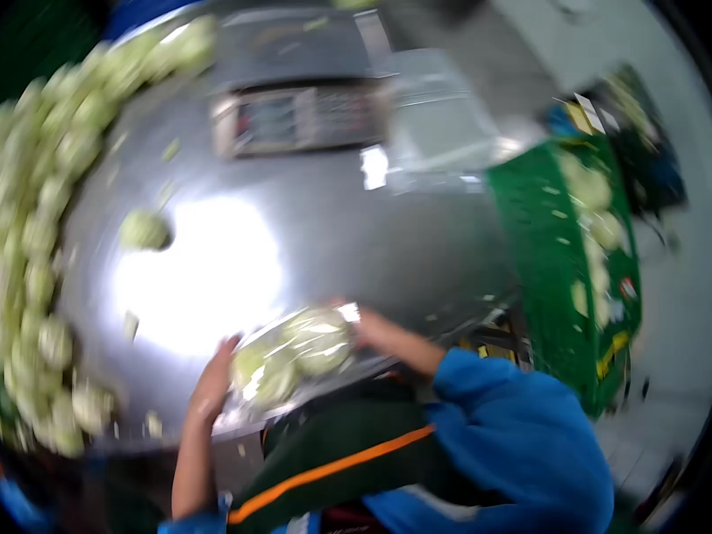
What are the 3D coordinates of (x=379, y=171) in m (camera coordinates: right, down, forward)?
(0.048, -0.194, 0.532)

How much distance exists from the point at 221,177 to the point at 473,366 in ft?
1.799

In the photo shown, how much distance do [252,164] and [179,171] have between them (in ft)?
0.530

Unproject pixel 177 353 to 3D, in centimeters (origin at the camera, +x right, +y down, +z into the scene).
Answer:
(-37.0, 18.3, 46.5)

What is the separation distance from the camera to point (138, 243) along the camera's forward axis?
37.0 centimetres

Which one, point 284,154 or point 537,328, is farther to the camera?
point 537,328

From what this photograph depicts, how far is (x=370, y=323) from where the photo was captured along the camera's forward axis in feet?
1.270

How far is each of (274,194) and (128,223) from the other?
29.0 centimetres

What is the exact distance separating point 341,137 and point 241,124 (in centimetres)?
19.1

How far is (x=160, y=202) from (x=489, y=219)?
0.732m

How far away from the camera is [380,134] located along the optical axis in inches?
19.80

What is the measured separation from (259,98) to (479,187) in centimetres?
51.1

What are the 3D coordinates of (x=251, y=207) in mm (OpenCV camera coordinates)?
(-203, -116, 499)

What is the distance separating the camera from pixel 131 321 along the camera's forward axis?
402mm

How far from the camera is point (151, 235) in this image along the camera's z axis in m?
0.383

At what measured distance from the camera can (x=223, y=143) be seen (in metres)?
0.430

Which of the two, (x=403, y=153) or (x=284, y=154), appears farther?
(x=403, y=153)

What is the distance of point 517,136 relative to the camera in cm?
74.0

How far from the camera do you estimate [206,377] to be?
0.310 meters

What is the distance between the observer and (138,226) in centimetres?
35.9
